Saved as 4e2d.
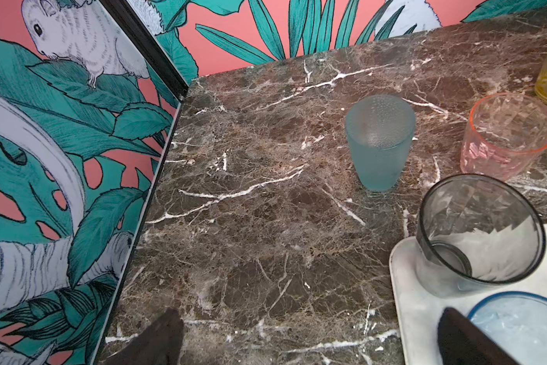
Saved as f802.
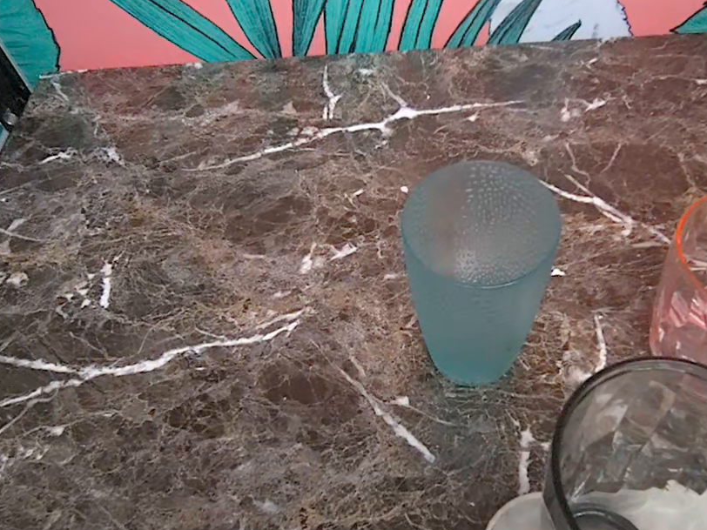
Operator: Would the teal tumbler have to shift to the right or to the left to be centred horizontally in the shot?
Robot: left
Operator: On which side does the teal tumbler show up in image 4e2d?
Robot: right
